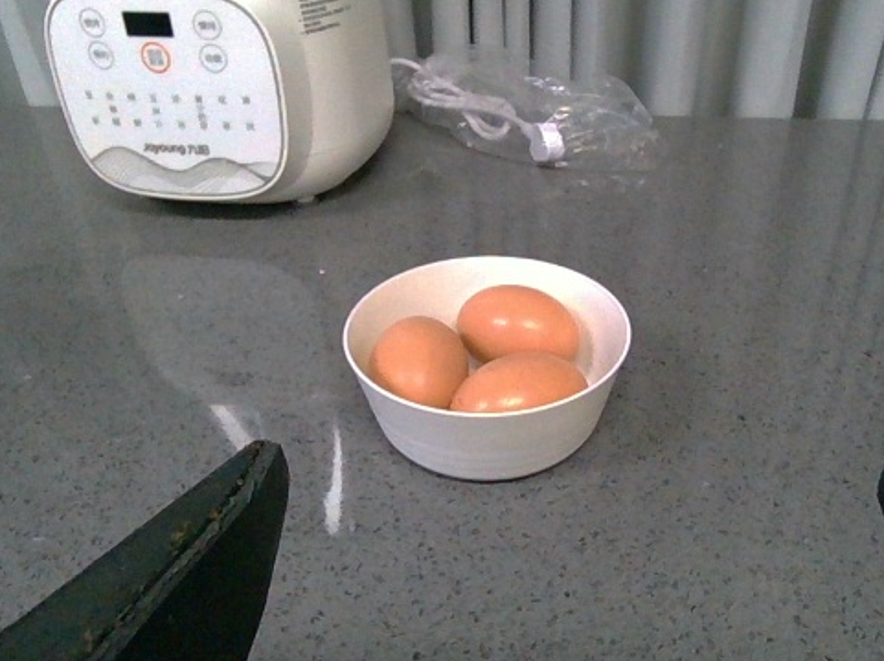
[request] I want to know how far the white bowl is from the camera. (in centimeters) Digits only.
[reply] 26.9
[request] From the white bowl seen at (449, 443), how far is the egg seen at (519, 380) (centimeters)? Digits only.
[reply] 3.5
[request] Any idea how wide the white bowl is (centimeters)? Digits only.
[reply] 10.8
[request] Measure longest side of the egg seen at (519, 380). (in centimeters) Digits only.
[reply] 4.9
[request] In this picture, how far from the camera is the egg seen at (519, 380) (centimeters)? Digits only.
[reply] 27.6
